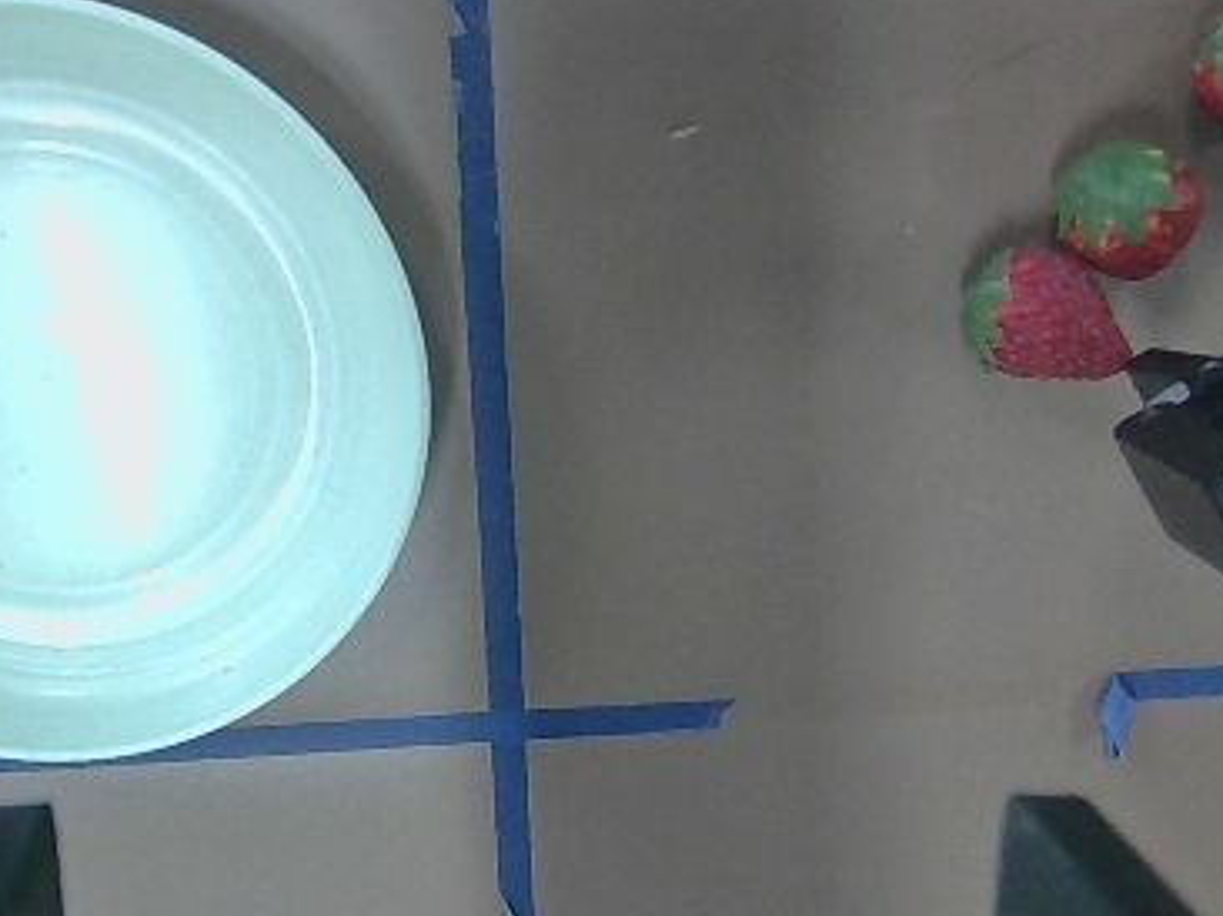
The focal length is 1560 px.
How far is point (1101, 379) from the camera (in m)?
0.402
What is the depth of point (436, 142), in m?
0.381
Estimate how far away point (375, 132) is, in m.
0.380
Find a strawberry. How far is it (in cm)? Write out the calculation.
Pixel: (1127, 202)
Opposite edges: (1069, 169), (1186, 247)
Apparent size = sqrt((1186 - 1069)^2 + (247 - 169)^2) = 141 px
True size ≈ 3.2 cm
Depth = focal length * true size / apparent size = 1560 * 3.2 / 141 = 35.4 cm
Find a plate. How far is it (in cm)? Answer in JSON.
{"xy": [21, 346], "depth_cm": 39.4}
